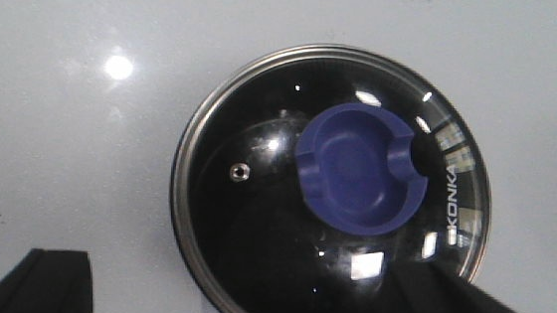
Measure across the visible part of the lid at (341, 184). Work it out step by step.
Physical span ≈ 17.2 cm
Opposite edges: (208, 296), (444, 99)
Span in the image = √((444 − 208)² + (296 − 99)²) = 307 px
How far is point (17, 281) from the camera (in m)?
0.094
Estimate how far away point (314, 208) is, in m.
0.212
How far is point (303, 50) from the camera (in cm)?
28.1
